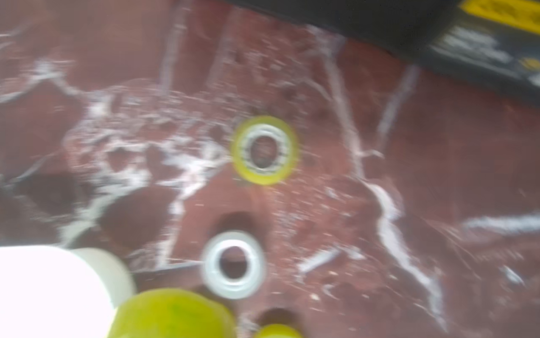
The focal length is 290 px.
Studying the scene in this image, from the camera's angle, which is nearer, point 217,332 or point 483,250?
point 217,332

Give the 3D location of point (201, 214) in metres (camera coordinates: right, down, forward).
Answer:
(-0.058, 0.035, 0.229)

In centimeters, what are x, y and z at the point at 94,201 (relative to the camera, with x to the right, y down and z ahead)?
(-15.3, 2.6, 22.4)

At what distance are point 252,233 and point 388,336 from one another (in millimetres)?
124

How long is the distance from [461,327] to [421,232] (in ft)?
0.227

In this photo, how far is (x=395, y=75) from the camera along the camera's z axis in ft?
0.814

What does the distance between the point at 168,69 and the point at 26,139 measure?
143mm

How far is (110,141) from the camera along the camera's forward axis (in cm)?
23.0

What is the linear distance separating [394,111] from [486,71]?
0.054m

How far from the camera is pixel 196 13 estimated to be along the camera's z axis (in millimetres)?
246

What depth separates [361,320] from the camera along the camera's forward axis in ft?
0.744

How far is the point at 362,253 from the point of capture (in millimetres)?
232

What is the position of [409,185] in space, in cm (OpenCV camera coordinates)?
(10.2, 1.3, 24.0)

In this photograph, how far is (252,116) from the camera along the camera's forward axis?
0.785 ft

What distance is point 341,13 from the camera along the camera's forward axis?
21.8 cm

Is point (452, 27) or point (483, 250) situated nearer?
point (452, 27)

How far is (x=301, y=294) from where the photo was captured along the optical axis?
0.227 meters

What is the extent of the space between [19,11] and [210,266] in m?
0.281

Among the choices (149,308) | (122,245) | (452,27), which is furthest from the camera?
(122,245)

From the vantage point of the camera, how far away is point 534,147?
9.72 inches

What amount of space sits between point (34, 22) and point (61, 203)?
159 millimetres

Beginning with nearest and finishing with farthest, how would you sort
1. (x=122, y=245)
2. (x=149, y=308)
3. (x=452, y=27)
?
(x=149, y=308), (x=452, y=27), (x=122, y=245)

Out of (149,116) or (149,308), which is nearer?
(149,308)
